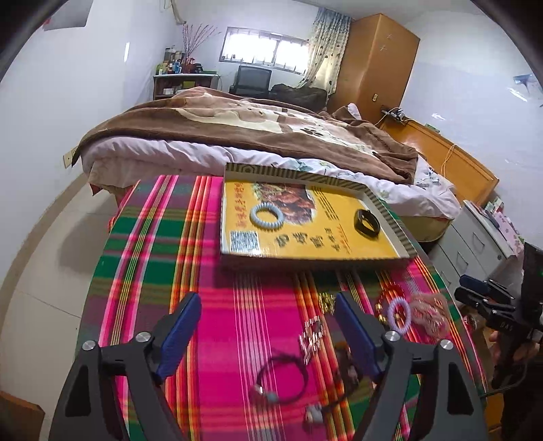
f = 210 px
| lens-to-spot at pixel column 170, row 77 distance | 1.72 meters. |
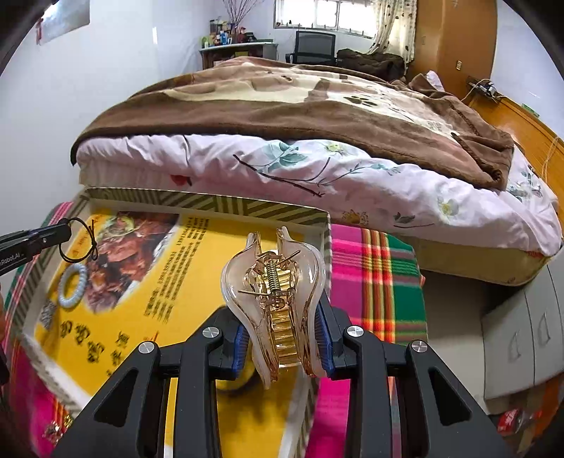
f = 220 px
| lens-to-spot at pixel column 281, row 193 distance | 0.42 meters. |
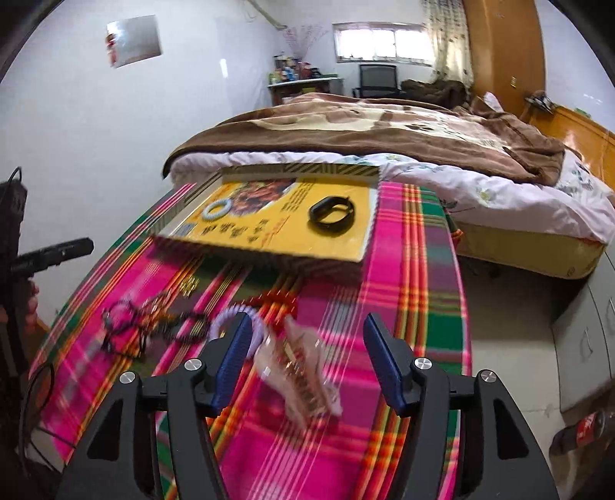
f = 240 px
| lens-to-spot at pixel column 327, row 63 distance | 2.07 meters. |
